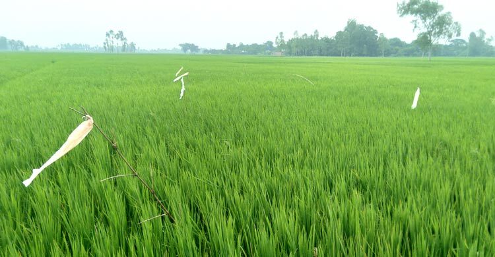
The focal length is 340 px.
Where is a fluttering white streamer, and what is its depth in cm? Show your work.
Position in the image: (65, 146)
Edge pixels: (24, 185), (92, 120)
Apparent size = √((92 − 24)² + (185 − 120)²) = 94 px
True size ≈ 41.6 cm
Distance from the camera = focal length × true size ÷ apparent size = 340 × 41.6 ÷ 94 = 150.5 cm
